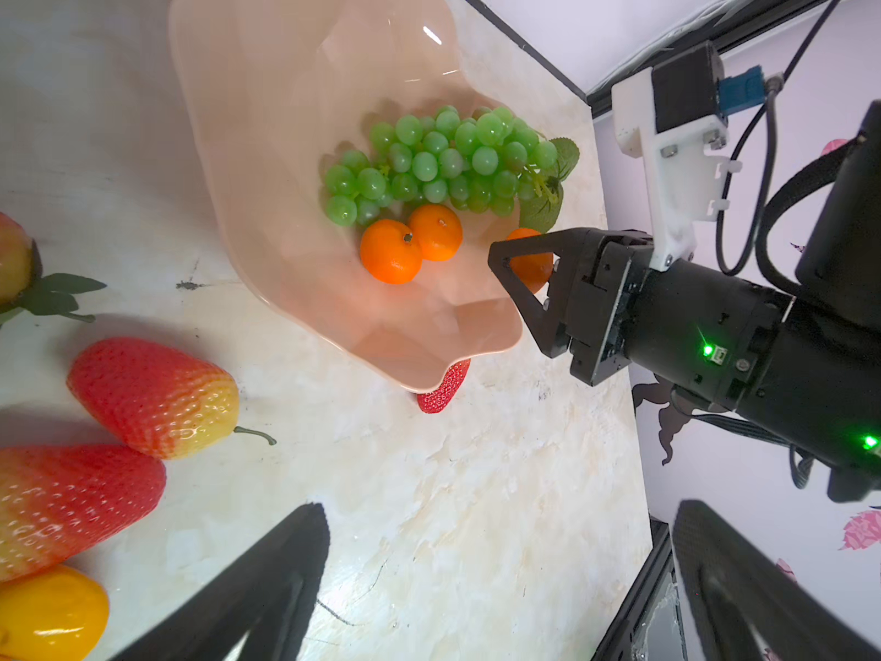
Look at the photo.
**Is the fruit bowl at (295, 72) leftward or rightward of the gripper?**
Left

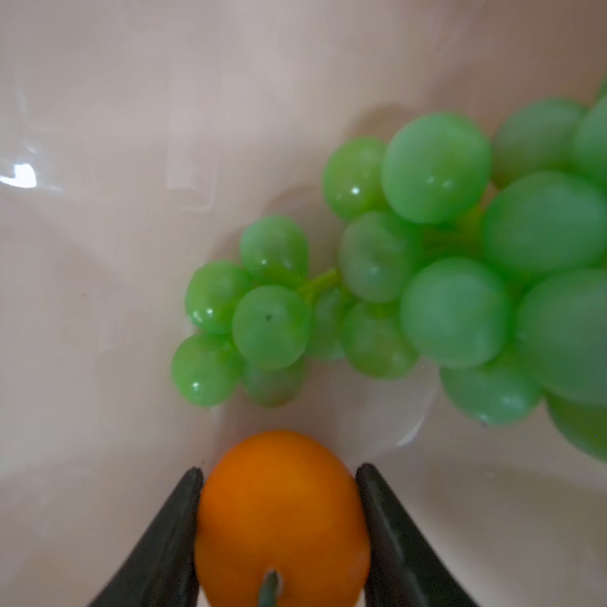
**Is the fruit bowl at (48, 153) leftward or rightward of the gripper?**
Left

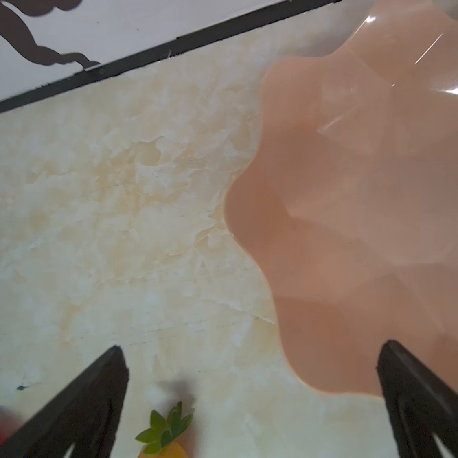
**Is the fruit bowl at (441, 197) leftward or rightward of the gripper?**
Right

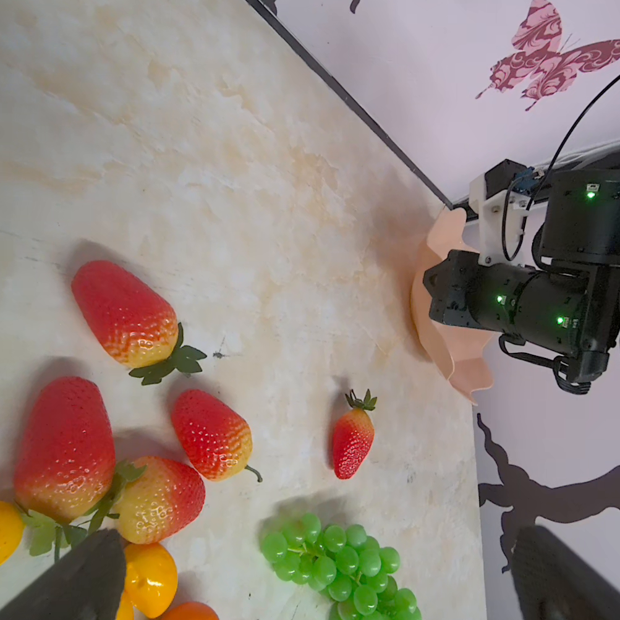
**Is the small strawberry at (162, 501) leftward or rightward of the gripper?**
Left

